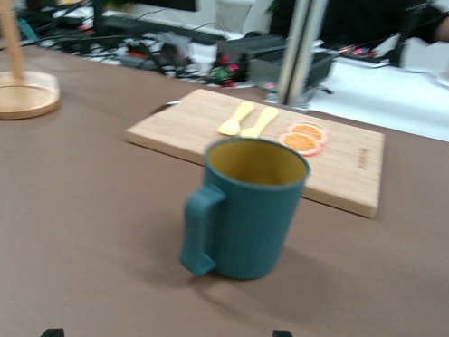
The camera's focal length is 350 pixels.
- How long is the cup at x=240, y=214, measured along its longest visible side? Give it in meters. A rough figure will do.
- ~0.12 m
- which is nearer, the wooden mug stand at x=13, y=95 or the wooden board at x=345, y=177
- the wooden board
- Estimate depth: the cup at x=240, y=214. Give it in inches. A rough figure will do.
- ~10 in
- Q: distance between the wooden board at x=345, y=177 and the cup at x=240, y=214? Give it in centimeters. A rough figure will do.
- ~24 cm
